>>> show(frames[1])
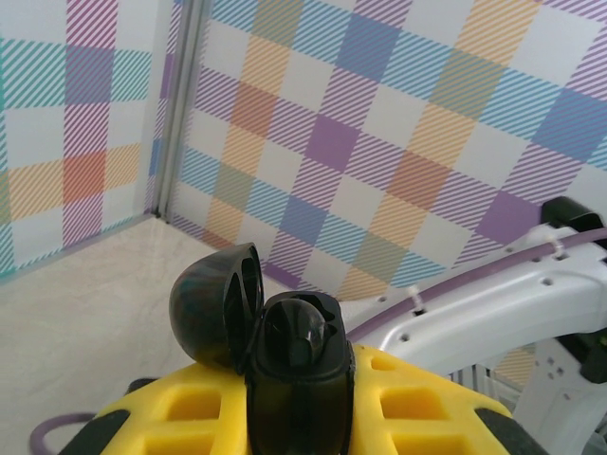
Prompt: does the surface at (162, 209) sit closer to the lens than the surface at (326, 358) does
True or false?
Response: false

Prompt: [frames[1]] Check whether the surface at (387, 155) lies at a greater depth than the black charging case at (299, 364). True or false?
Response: true

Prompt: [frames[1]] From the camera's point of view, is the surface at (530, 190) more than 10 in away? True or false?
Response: true

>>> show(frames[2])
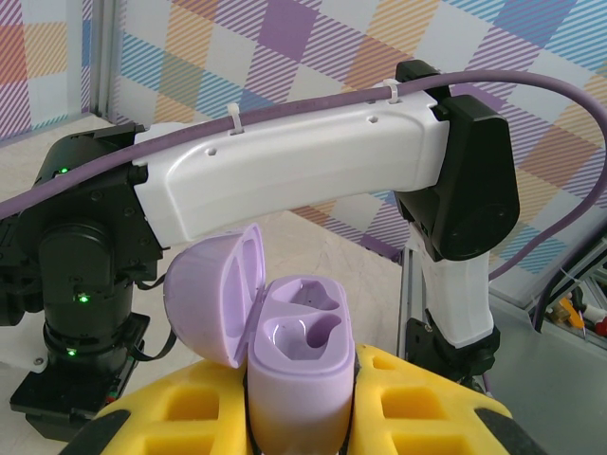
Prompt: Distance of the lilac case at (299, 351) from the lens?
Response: around 2.9 in

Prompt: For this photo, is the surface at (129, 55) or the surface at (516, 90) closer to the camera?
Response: the surface at (516, 90)

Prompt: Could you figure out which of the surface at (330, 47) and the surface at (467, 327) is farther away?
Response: the surface at (330, 47)

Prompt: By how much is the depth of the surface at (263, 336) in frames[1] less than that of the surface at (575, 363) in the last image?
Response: 25.0 in

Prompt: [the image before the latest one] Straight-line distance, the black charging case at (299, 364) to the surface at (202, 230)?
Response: around 34.2 in

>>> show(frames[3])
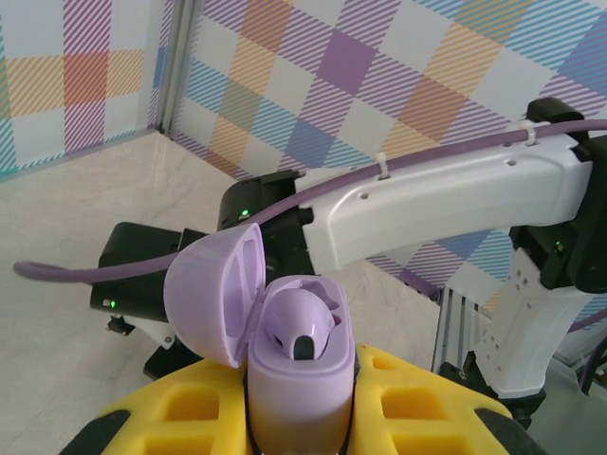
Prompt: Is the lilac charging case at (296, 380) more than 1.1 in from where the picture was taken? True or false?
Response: true

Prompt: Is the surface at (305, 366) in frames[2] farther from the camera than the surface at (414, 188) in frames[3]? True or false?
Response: false

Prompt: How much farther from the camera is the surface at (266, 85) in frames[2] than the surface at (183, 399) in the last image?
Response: 25.6 in

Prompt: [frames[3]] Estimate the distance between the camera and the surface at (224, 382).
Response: around 2.7 in

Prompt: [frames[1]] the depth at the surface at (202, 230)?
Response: around 35.7 in

